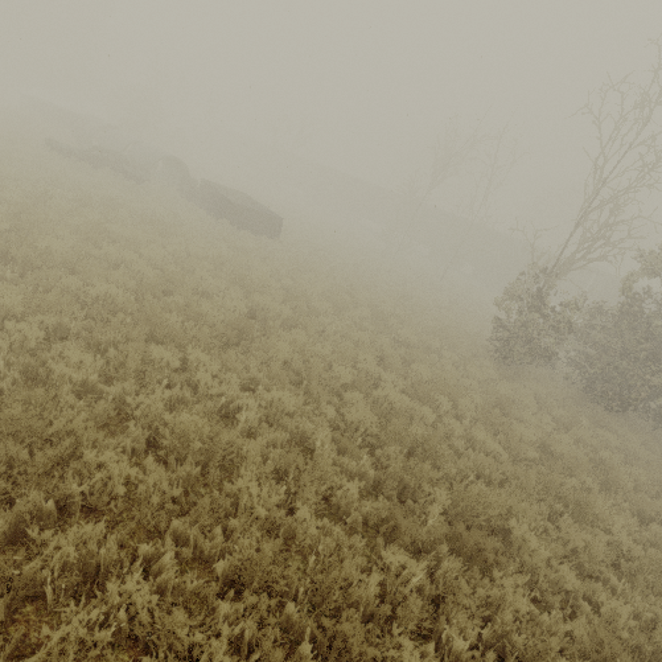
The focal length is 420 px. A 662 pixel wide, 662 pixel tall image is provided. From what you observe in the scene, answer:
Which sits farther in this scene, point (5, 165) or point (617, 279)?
point (617, 279)

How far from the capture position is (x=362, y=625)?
4.31m

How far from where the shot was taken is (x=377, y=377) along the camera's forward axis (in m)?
9.81

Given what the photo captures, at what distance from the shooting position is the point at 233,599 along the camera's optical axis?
4246 millimetres

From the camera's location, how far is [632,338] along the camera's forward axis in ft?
43.6

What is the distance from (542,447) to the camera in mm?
10718

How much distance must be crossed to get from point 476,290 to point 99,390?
108ft

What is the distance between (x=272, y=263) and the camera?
1555 cm

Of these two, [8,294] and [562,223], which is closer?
[8,294]

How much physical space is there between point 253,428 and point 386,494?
221 cm

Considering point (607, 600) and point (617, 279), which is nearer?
point (607, 600)

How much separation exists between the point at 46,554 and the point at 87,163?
19782 millimetres

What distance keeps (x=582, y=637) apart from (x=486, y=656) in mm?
1640

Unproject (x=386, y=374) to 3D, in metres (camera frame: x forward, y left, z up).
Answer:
(10.18, -1.30, -1.01)

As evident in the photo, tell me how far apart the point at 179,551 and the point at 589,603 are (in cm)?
566

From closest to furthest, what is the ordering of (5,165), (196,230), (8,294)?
(8,294) < (5,165) < (196,230)

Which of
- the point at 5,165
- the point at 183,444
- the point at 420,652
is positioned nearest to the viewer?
the point at 420,652

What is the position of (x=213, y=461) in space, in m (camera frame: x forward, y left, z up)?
(5.49, 1.52, -1.67)

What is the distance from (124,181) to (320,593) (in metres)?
19.0

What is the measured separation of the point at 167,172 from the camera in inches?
1015

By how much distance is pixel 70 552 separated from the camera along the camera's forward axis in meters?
3.49

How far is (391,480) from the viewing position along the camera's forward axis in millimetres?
6442
